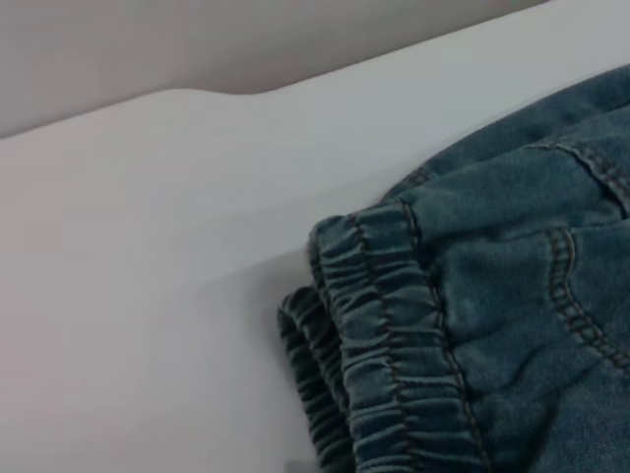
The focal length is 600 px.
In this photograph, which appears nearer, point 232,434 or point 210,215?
point 232,434

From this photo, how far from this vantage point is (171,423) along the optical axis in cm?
23.5

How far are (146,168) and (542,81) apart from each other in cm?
21.8

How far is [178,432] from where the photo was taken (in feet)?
0.763

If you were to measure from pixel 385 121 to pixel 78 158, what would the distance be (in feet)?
0.535

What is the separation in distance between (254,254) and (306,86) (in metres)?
0.113

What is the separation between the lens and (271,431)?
0.776 ft

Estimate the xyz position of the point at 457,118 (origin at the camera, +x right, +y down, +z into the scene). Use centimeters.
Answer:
(7.8, -6.4, 31.8)

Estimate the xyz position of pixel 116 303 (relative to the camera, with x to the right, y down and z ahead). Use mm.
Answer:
(-86, 29, 270)

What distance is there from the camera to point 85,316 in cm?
26.8

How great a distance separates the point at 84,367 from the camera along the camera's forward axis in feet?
0.839

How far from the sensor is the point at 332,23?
34.7 cm

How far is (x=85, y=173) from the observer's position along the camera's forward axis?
312 millimetres

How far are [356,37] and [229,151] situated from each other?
0.374 ft

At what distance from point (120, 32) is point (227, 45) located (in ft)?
0.192

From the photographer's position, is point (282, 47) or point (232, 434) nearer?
point (232, 434)

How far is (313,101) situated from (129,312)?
15.0cm

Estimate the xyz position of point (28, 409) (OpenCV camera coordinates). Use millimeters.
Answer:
(-115, 70, 249)

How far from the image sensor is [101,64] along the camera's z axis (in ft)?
1.025

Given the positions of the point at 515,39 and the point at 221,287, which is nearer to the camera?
the point at 221,287

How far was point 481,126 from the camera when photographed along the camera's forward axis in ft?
1.008
